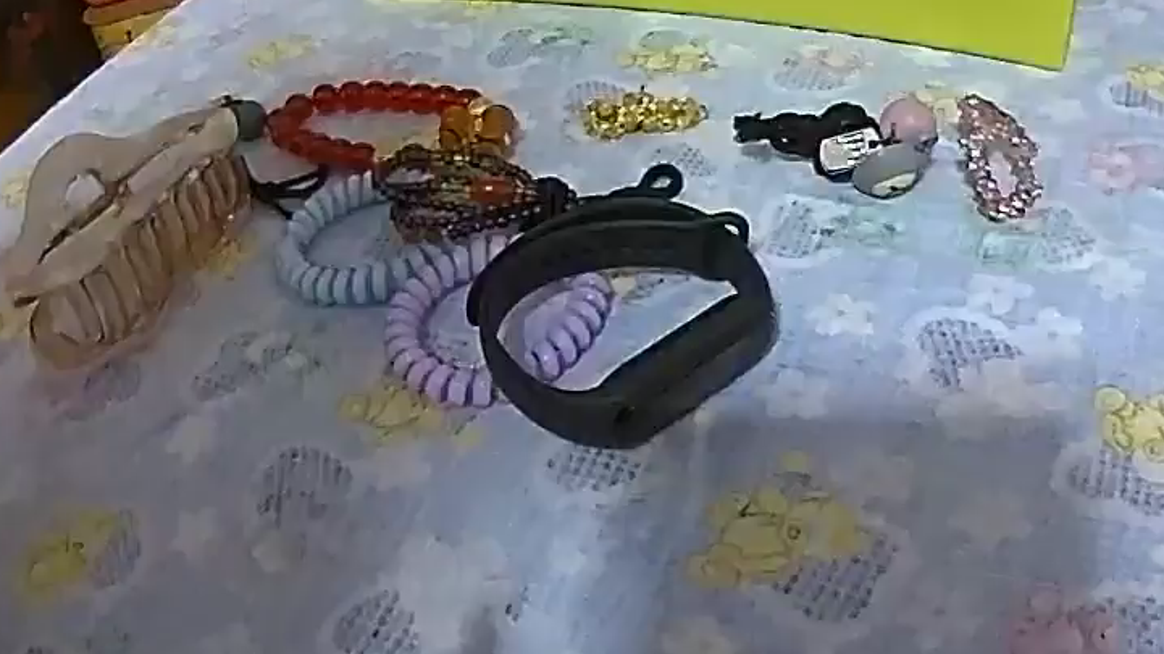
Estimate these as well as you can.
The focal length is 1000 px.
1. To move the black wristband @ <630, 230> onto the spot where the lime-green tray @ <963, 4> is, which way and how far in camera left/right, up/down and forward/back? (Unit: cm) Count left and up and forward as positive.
[-9.8, 8.8, 7.2]
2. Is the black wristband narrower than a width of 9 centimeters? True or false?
true
